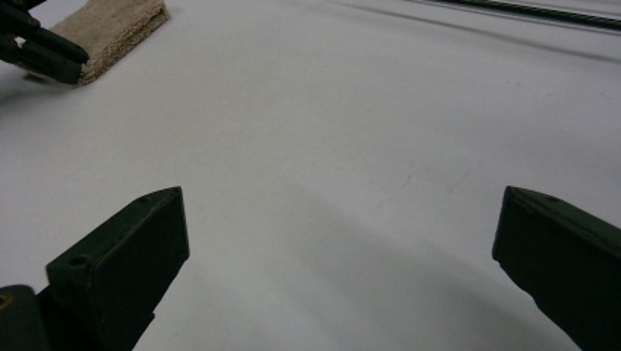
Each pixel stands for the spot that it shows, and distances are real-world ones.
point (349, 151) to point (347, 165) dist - 1.0 cm.
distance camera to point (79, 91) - 28.5 cm.
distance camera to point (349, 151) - 16.8 cm.
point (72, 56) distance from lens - 28.6 cm.
